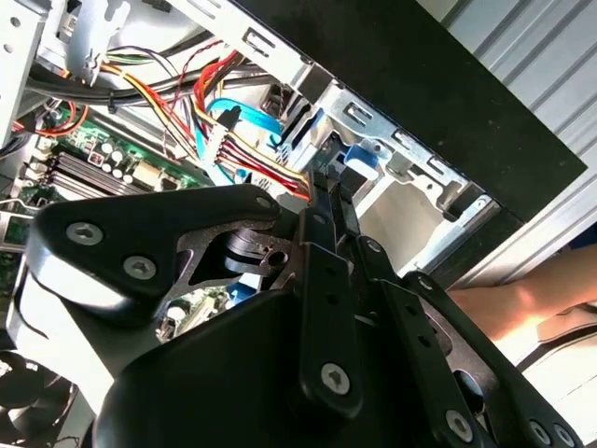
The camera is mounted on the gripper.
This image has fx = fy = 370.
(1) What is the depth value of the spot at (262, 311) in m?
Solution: 0.082 meters.
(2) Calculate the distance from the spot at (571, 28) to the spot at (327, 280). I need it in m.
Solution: 0.344 meters.
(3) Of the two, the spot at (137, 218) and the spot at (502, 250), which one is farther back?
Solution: The spot at (502, 250).
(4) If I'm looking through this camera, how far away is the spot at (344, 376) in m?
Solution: 0.067 meters.
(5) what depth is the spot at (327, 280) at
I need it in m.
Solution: 0.090 meters.
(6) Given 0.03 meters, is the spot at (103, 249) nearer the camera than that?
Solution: No.
